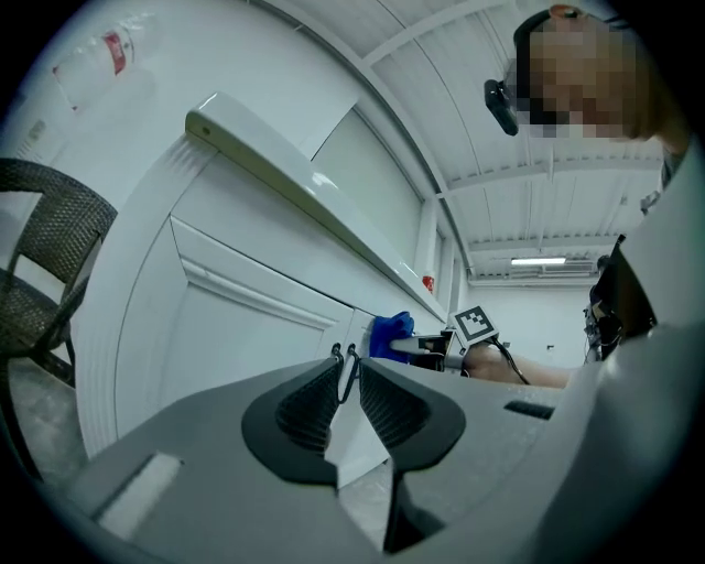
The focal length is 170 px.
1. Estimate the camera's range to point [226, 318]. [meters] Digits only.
0.157
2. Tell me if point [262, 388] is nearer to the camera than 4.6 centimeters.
no
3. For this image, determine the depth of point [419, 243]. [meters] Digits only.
2.014
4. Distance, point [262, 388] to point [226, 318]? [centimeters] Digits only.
13.3
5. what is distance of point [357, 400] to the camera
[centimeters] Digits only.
31.3
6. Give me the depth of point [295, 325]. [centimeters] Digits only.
22.0
